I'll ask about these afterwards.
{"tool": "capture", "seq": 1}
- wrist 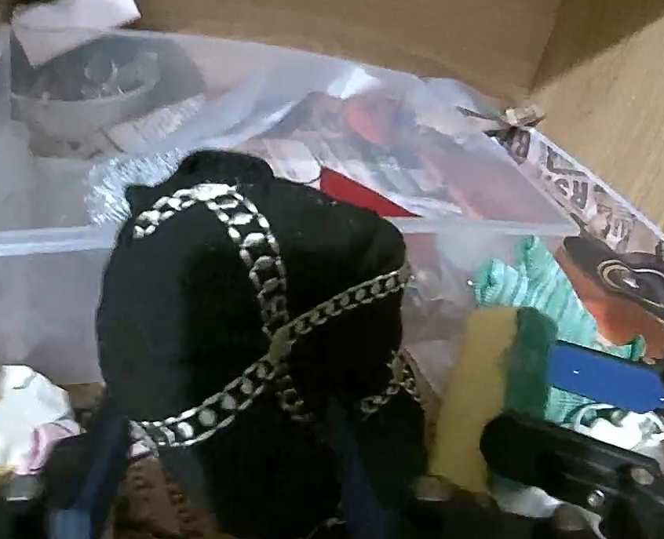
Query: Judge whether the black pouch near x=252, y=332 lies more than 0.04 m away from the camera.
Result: Yes.
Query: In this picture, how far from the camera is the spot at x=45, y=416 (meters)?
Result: 0.114 m.
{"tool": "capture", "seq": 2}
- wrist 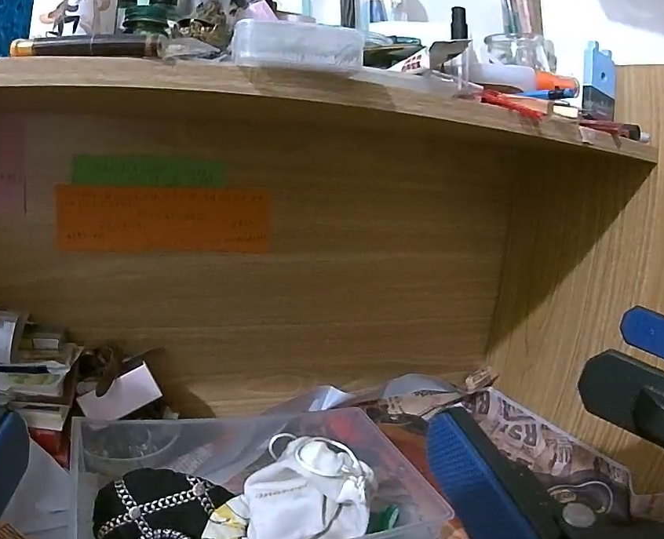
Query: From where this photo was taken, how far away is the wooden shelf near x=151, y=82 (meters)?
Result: 0.203 m.
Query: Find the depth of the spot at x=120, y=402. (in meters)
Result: 0.375 m.
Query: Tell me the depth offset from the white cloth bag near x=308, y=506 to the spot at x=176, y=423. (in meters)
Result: 0.068 m.
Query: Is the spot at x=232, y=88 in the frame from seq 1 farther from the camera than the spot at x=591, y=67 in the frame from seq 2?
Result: No.
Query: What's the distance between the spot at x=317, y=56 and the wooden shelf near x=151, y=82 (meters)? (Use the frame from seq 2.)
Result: 0.080 m.
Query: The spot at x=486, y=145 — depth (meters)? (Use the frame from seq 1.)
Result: 0.254 m.
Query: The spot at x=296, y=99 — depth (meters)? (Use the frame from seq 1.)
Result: 0.308 m.
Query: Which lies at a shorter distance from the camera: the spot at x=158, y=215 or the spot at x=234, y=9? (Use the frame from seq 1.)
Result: The spot at x=158, y=215.
